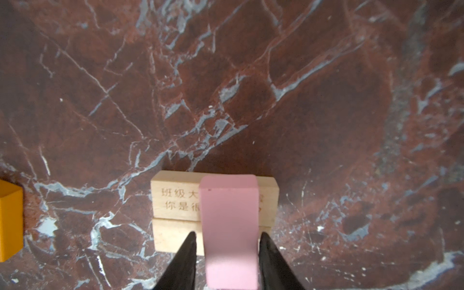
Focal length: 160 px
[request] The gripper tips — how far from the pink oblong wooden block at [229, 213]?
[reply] Roughly 2.5 cm.
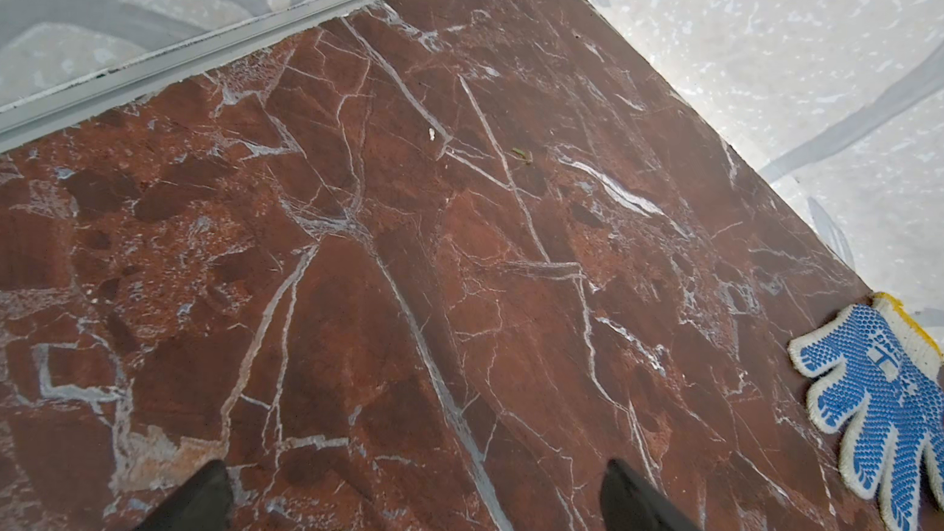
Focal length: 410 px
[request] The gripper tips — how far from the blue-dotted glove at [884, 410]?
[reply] Roughly 43.7 cm.
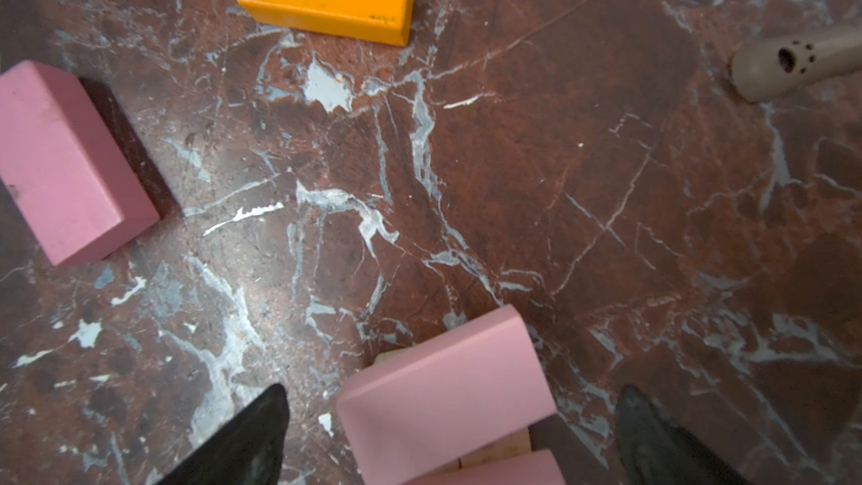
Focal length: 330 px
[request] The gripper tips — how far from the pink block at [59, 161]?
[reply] Roughly 14.5 cm.
